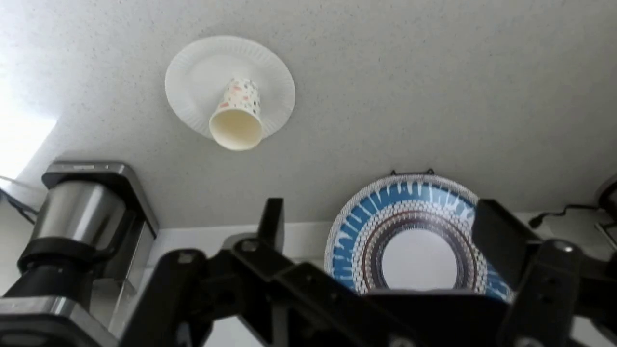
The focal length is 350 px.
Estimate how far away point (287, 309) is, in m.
0.092
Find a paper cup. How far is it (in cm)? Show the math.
Pixel: (236, 128)
Edge pixels: (231, 79), (238, 150)
Size in the image = sqrt((238 - 231)**2 + (150 - 79)**2) = 71 px
Actual size ~ 12.5 cm
Distance from the camera = focal length * actual size / size in the image = 350 * 12.5 / 71 = 61.6 cm
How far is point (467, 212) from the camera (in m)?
0.793
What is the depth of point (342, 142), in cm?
72.8
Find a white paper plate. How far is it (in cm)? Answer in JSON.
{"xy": [219, 58], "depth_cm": 58.8}
